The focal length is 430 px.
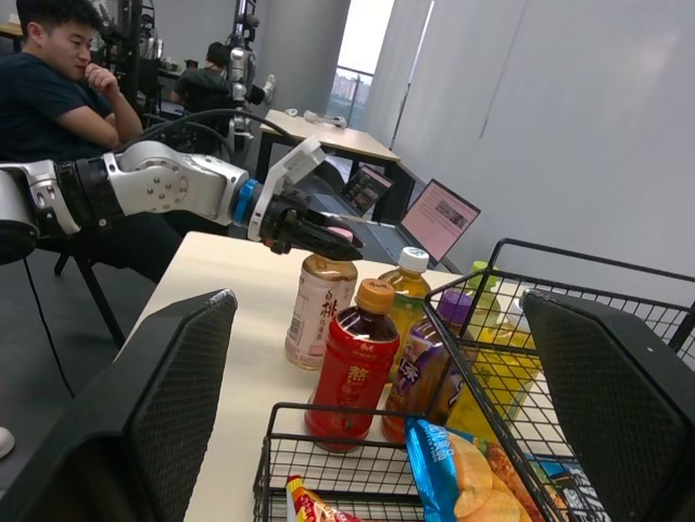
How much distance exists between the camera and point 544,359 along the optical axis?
3.72 inches

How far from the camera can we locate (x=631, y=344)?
2.75 inches

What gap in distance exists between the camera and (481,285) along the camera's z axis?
29.1 centimetres

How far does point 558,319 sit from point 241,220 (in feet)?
1.278

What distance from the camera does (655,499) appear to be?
6.3 centimetres

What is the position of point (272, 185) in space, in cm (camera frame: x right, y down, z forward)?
(-7.9, -8.0, 43.3)

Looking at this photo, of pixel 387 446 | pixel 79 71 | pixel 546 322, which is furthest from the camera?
pixel 79 71

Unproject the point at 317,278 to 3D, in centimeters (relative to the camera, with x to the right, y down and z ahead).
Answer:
(-3.2, 1.5, 42.6)

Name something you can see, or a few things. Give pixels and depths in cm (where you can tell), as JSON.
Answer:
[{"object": "laptop", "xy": [437, 221]}, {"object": "seated person", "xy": [49, 82], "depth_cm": 112.4}]

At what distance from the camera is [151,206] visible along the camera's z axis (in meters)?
0.406

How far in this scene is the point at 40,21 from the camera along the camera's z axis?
1.075 metres

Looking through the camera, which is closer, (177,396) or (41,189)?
(177,396)

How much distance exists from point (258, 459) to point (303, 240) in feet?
0.680

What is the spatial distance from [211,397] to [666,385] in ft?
0.258

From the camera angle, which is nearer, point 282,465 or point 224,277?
point 282,465

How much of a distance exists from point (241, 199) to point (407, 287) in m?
0.191

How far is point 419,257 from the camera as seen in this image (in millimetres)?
426

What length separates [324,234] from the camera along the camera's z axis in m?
0.440
